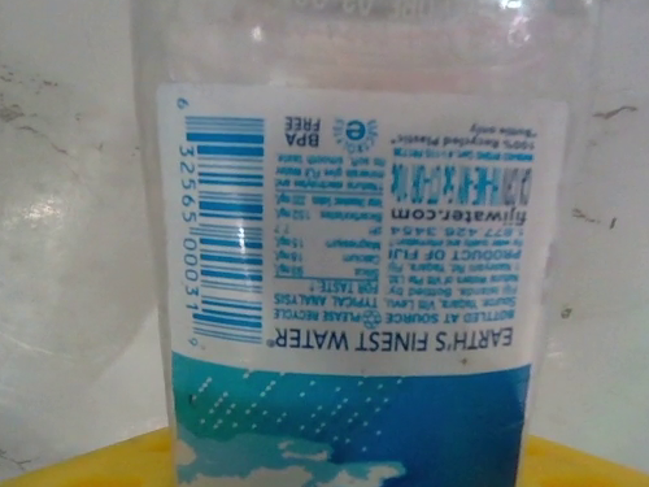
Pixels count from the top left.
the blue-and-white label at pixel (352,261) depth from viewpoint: 52mm
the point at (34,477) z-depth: 70mm
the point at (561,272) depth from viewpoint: 110mm
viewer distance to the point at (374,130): 50mm
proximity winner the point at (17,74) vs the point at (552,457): the point at (552,457)
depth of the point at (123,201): 106mm
